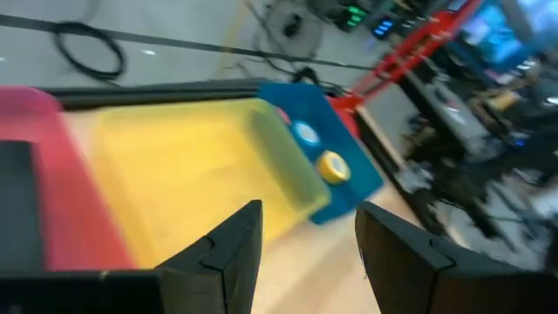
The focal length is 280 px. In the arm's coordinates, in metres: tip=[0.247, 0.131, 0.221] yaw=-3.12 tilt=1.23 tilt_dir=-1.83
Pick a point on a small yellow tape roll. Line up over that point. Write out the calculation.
Small yellow tape roll: pixel (334, 170)
Where the gripper would land: below the picture
Gap right in the picture ≈ 0.254 m
Gap up in the picture ≈ 0.298 m
Picture right, in the arm's axes = (cos(yaw), sin(yaw)) = (cos(-3.12), sin(-3.12)) = (-1.000, -0.022)
Picture up, in the arm's axes = (-sin(yaw), cos(yaw)) = (0.022, -1.000)
Move = gap right · picture right + gap up · picture up = 0.254 · (-1.000, -0.022) + 0.298 · (0.022, -1.000) = (-0.247, -0.304) m
Goal = tip + move = (0.247, 0.131) + (-0.247, -0.304) = (0.000, -0.173) m
Length of the move = √((-0.247)² + (-0.304)²) = 0.392 m
Lined up before the move (within 0.02 m)? 0.392 ≥ 0.02, so no
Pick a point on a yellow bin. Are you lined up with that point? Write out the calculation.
Yellow bin: pixel (193, 158)
Where the gripper would land: below the picture
Gap right in the picture ≈ 0.005 m
Gap up in the picture ≈ 0.206 m
Picture right, in the arm's axes = (cos(yaw), sin(yaw)) = (cos(-3.12), sin(-3.12)) = (-1.000, -0.022)
Picture up, in the arm's axes = (-sin(yaw), cos(yaw)) = (0.022, -1.000)
Move = gap right · picture right + gap up · picture up = 0.005 · (-1.000, -0.022) + 0.206 · (0.022, -1.000) = (0.000, -0.206) m
Goal = tip + move = (0.247, 0.131) + (0.000, -0.206) = (0.247, -0.075) m
Length of the move = √(0.000² + (-0.206)²) = 0.206 m
Lined up (within 0.02 m)? 0.206 ≥ 0.02, so no
